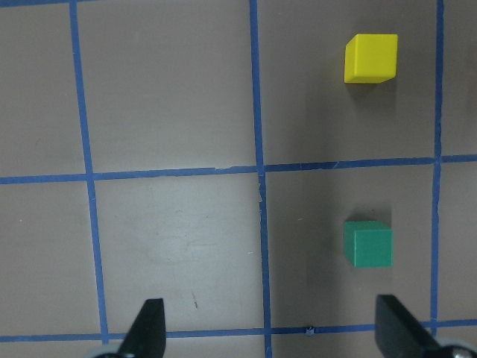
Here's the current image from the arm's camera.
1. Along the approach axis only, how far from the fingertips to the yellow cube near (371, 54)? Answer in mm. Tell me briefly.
The yellow cube near (371, 54) is 271mm ahead.
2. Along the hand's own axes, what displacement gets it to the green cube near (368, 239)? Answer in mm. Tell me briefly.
Move the gripper 152mm to the right, 48mm down and 278mm forward.
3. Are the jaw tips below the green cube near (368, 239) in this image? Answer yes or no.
Yes.
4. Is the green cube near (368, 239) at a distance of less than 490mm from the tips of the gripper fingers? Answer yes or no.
Yes
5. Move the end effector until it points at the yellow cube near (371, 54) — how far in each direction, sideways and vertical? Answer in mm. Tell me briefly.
Move the gripper 144mm to the right and 181mm up.
